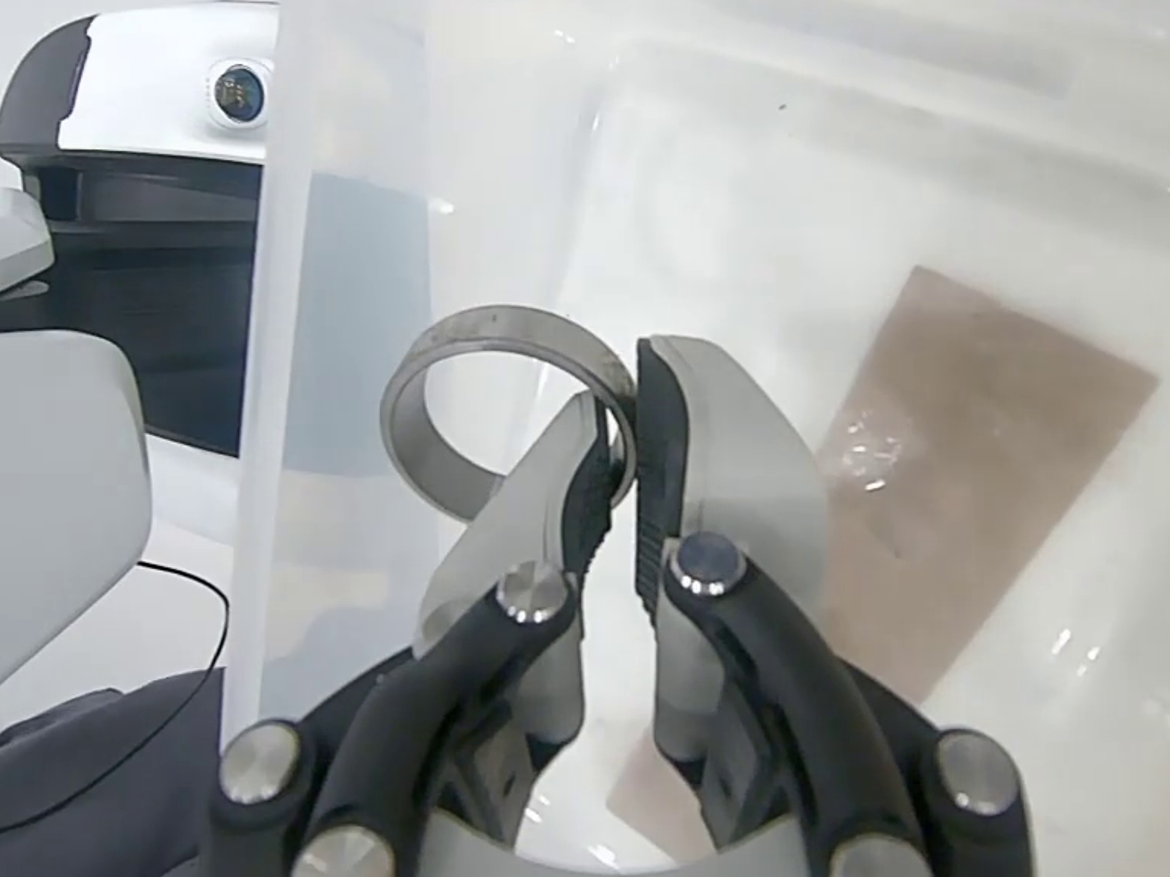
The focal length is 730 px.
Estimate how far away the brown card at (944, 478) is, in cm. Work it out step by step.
Physical size: about 6.0 cm
Edges: (840, 409), (1042, 544)
Size in the image = sqrt((1042 - 840)^2 + (544 - 409)^2) = 243 px
Distance = focal length * physical size / size in the image = 730 * 6.0 / 243 = 18.0 cm
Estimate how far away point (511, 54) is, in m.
0.211
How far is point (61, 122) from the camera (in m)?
0.777
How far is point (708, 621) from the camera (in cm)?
8.4
